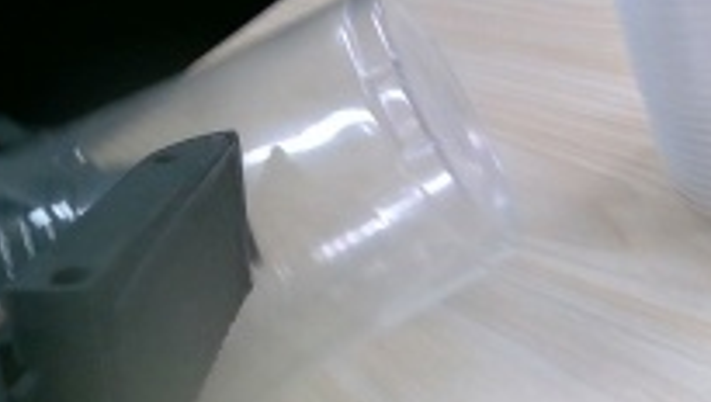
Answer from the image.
Answer this for the image: the spot at [123, 400] closer to the camera than the spot at [508, 188]?
Options: Yes | No
-> Yes
Does the spot at [74, 19] fall at a range of less than 230 centimeters from the camera?
Options: No | Yes
-> Yes
What's the depth of the spot at [126, 251] in this frame?
Options: 11.9 centimeters | 30.8 centimeters | 19.2 centimeters | 7.4 centimeters
-> 7.4 centimeters
What is the distance between the camera and the spot at [553, 8]?
Options: 37.7 centimeters | 53.4 centimeters
-> 37.7 centimeters
